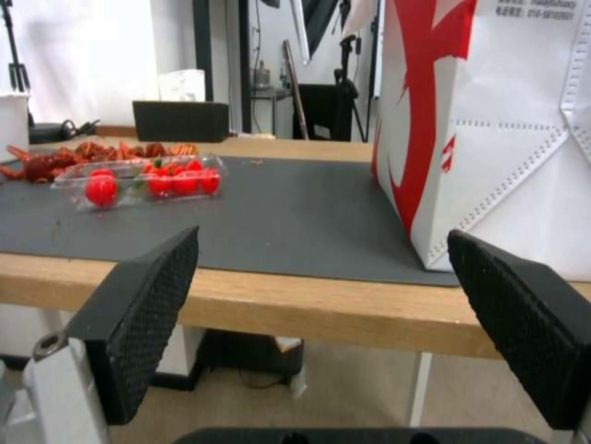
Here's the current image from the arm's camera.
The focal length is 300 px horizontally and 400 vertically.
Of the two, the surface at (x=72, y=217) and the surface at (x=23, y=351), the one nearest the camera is the surface at (x=72, y=217).
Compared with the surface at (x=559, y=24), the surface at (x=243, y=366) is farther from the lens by 1.01 metres.
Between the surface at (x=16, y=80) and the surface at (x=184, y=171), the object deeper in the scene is the surface at (x=16, y=80).
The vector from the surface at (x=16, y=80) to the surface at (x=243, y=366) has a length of 0.98 metres.
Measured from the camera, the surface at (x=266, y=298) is 0.22 metres away.
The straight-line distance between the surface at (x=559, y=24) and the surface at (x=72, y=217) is 0.48 metres.
